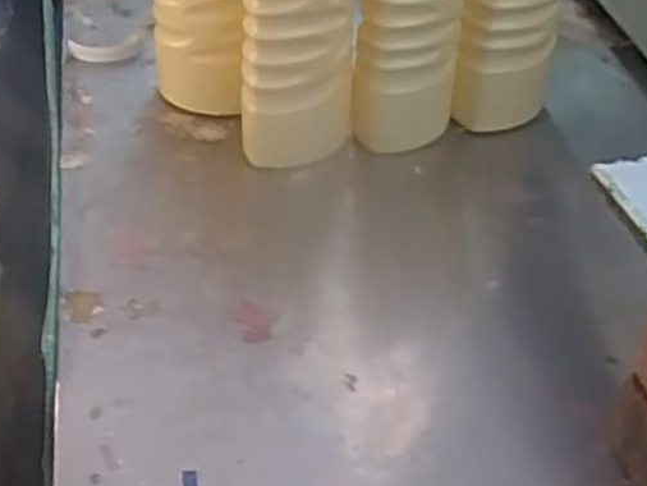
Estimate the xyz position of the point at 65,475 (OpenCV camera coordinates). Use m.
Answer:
(-0.135, 0.122, 0.447)

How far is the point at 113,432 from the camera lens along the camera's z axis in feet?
1.553

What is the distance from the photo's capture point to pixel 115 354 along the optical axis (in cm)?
52.2

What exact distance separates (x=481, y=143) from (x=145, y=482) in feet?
1.373

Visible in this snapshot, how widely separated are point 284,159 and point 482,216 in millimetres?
158

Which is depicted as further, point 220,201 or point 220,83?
point 220,83

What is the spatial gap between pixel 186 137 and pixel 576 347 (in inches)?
13.79

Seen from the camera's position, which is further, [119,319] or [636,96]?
[636,96]

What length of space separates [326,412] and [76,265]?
8.06 inches

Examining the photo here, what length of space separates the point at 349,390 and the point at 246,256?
14.0cm

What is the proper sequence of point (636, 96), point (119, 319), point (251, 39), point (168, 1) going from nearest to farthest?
point (119, 319)
point (251, 39)
point (168, 1)
point (636, 96)

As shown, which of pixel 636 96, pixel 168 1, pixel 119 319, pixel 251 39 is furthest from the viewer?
pixel 636 96

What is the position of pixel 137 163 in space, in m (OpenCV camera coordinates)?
(-0.148, -0.064, 0.682)

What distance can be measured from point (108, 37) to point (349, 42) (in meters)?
0.296

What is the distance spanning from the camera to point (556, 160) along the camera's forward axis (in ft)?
2.375

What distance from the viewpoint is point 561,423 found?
1.631 feet

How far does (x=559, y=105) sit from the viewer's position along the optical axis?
0.838m

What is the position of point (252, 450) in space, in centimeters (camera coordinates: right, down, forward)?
(-3.8, 11.2, 46.8)

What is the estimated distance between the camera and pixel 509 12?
0.682 meters

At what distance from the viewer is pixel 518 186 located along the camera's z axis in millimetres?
691

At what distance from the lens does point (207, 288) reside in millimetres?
576

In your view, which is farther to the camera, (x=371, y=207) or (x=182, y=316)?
(x=371, y=207)

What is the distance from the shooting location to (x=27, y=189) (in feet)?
4.136
